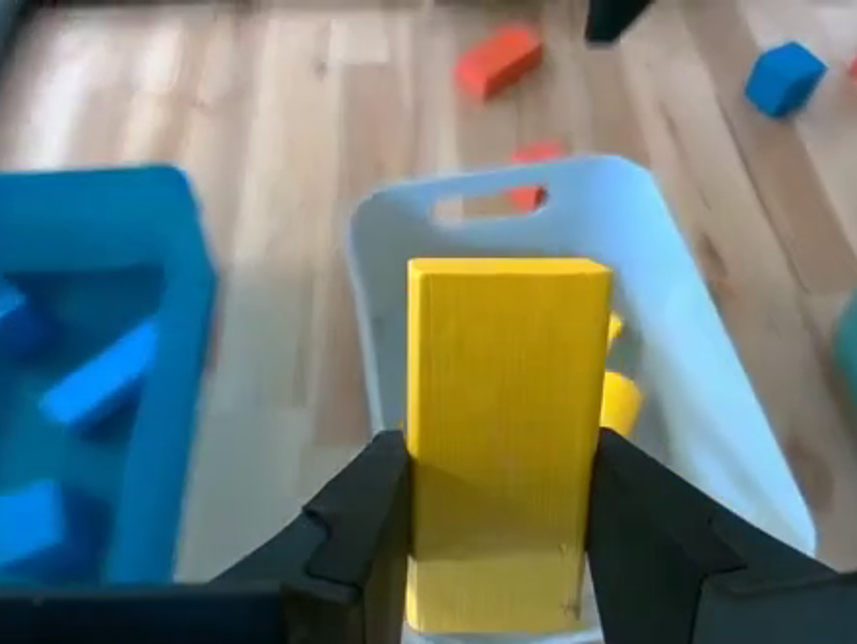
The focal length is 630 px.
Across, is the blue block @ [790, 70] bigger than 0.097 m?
No.

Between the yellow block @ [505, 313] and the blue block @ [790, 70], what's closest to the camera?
The yellow block.

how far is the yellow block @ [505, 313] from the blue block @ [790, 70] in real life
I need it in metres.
About 0.411 m.

